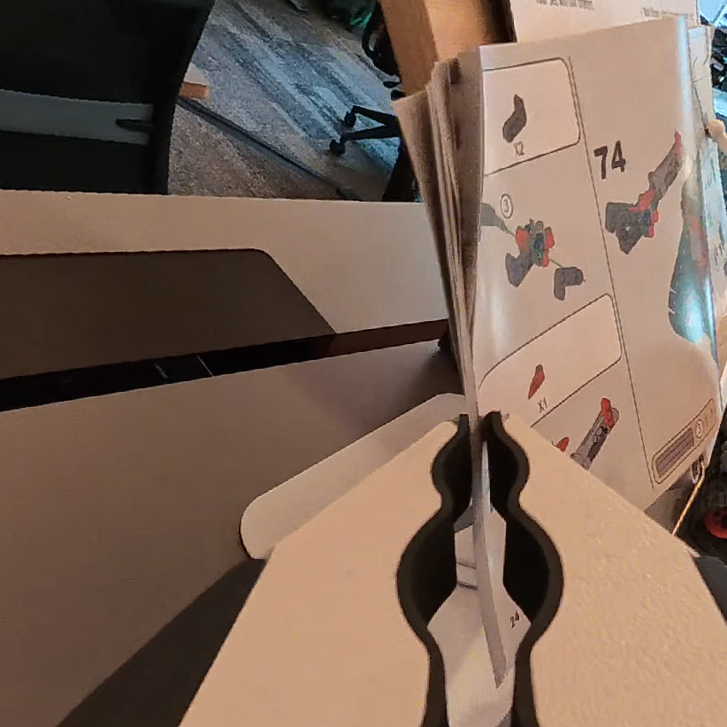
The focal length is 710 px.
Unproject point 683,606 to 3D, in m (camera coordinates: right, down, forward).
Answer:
(0.039, 0.029, 0.077)

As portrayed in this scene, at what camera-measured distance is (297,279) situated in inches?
21.96

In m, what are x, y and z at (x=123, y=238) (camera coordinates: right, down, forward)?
(-0.145, -0.072, 0.519)

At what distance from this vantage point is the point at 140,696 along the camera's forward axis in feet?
0.25

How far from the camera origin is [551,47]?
171 millimetres

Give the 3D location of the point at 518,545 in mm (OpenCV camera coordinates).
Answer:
(23, 26, 97)

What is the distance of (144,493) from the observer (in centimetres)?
36.4

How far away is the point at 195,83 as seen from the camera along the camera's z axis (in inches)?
72.95

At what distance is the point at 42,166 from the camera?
1592 millimetres

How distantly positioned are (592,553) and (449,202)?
0.08 metres

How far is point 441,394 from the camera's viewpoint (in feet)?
1.67

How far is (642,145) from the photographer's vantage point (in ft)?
0.65

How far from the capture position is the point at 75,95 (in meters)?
1.49
